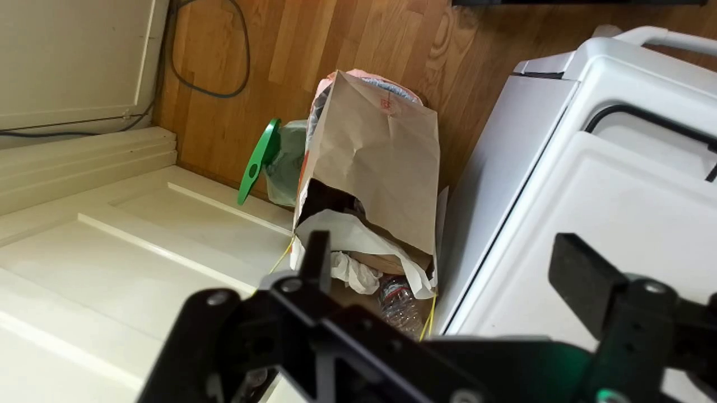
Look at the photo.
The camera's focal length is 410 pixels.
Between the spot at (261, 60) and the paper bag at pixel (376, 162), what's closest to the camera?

paper bag at pixel (376, 162)

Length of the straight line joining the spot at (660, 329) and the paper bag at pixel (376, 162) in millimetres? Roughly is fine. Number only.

513

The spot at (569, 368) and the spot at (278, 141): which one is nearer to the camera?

spot at (569, 368)

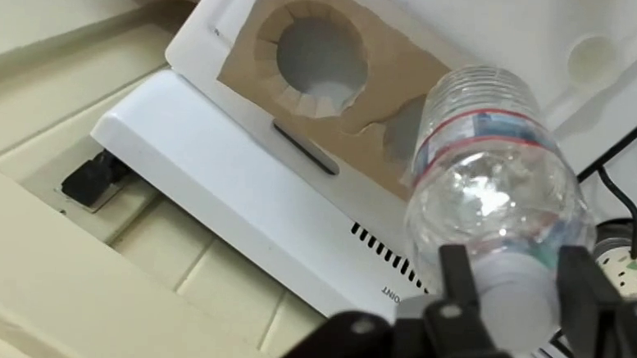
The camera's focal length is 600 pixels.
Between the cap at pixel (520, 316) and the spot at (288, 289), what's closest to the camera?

cap at pixel (520, 316)

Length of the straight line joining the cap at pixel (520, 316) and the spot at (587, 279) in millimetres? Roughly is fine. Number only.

26

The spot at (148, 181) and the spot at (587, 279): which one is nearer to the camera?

spot at (587, 279)

